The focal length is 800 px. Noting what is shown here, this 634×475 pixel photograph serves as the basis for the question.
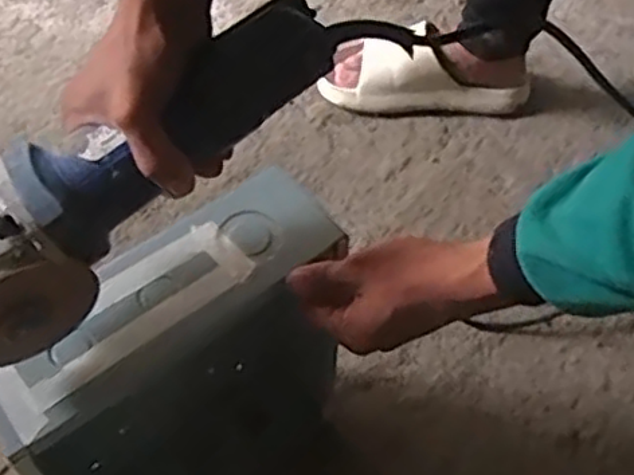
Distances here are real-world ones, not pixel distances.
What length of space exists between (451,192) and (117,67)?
1.963ft

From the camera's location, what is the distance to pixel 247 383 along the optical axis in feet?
2.553

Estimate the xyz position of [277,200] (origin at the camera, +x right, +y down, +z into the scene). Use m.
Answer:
(-0.029, -0.027, 0.554)

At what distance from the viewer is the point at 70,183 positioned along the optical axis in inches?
16.64

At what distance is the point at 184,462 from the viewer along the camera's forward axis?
734 mm

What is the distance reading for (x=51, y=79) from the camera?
40.34 inches

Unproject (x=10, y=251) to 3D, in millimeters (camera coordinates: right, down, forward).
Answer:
(-165, 7, 414)

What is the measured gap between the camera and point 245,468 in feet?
2.445

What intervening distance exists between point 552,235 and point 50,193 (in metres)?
0.252

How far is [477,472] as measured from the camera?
30.30 inches

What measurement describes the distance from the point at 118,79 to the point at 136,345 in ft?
0.544

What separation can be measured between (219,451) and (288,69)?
0.423m

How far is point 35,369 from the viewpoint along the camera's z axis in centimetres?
46.3

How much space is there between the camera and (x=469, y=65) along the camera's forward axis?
39.32 inches

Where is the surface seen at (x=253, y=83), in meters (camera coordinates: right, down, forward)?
(-0.037, -0.088, 0.445)

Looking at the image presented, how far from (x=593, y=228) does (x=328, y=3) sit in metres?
0.855

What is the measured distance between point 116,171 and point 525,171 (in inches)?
25.78

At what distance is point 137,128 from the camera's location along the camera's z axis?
1.329 ft
